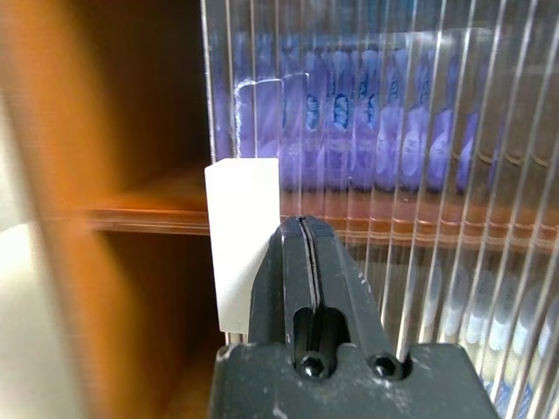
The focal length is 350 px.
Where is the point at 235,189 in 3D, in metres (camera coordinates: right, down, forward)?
(-0.013, -0.006, 0.101)

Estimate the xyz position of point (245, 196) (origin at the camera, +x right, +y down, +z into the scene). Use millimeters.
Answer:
(-10, -4, 101)

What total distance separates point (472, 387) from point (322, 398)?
29 millimetres

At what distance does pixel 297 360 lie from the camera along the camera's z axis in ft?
0.223

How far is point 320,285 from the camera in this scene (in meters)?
0.075

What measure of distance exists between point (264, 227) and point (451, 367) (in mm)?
58

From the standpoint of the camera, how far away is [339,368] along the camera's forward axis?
0.066m

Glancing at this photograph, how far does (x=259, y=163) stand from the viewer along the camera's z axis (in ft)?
0.339

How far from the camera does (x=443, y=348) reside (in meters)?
0.070

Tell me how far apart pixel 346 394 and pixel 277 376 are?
1.3 centimetres

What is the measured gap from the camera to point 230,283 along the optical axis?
10.4 centimetres

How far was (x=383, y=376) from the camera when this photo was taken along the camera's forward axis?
2.56 inches

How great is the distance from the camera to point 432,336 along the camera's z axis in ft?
0.653

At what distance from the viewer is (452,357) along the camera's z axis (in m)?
0.069

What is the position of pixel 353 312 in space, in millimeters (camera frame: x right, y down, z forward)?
(15, 21, 69)
